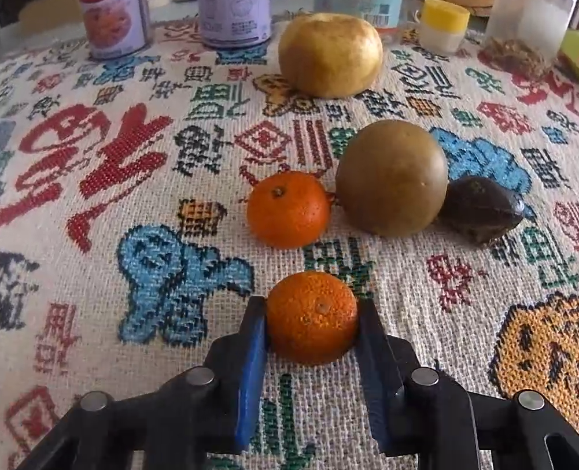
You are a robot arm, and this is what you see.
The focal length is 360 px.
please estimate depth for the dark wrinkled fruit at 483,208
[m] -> 0.133
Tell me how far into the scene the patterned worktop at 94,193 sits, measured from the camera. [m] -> 0.167
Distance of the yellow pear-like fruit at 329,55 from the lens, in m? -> 0.186
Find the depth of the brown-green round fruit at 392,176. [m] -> 0.127
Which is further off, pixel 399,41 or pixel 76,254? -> pixel 399,41
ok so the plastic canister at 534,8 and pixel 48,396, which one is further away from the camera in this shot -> plastic canister at 534,8
